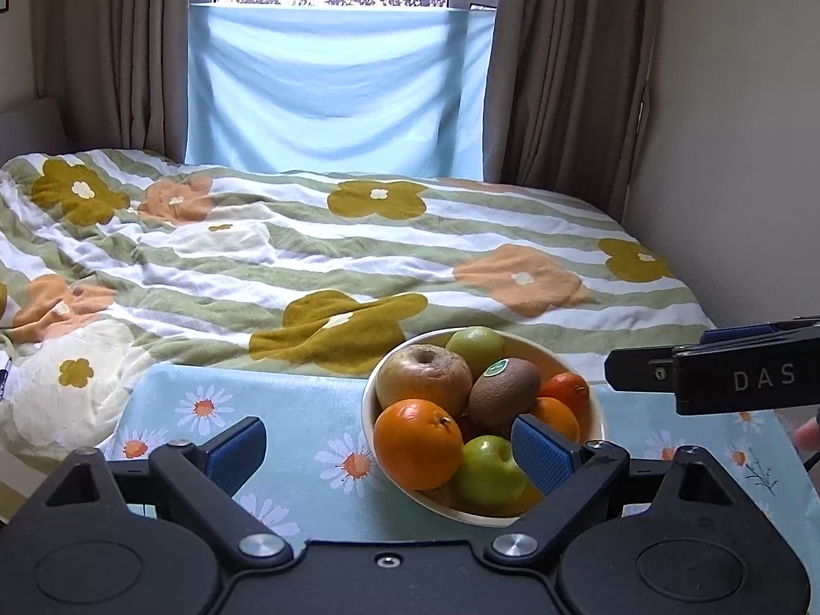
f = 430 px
From where this photo was taken, how far away is the bowl? Answer in a sentence. The distance from the camera to the bowl is 37.9 centimeters.
Looking at the orange @ (416, 438), how wide is it? Answer in a sentence. The width of the orange @ (416, 438) is 6.1 centimeters.
Tell me the distance from the camera to the cloth @ (575, 20). Answer in a sentence. From the lens, the cloth @ (575, 20) is about 105.7 centimeters away.
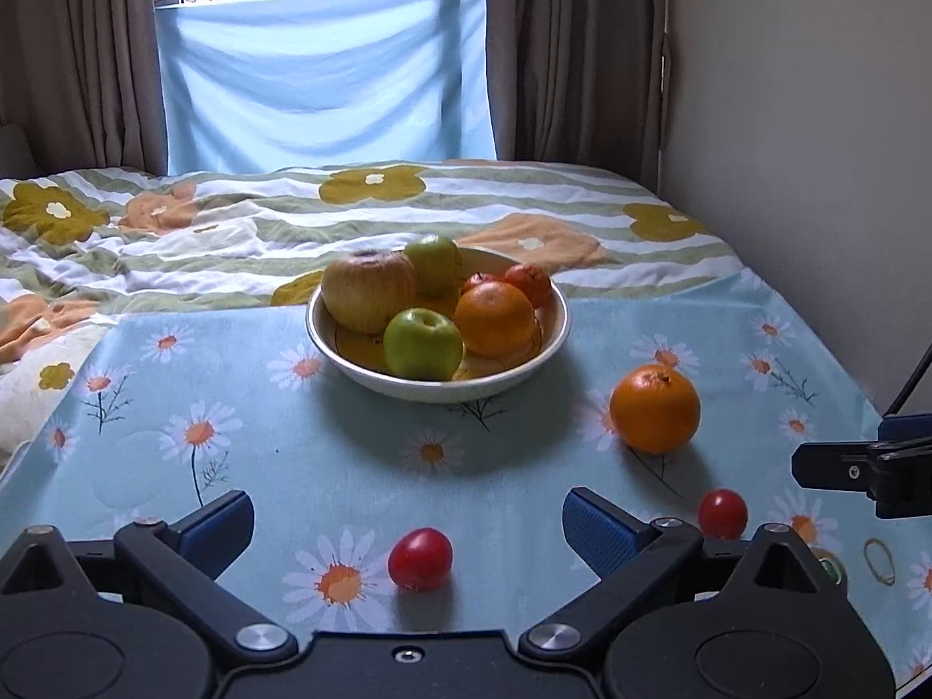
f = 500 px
From where this photo was taken, how far away is the red tomato @ (421, 559)? Answer in a sentence. The distance from the camera to the red tomato @ (421, 559) is 22.9 centimeters.
Looking at the red tomato @ (421, 559), how wide is it? Answer in a sentence. The width of the red tomato @ (421, 559) is 3.1 centimeters.
Tell me the distance from the camera to the white bowl. Answer in a sentence. From the lens, the white bowl is about 37.4 centimeters away.
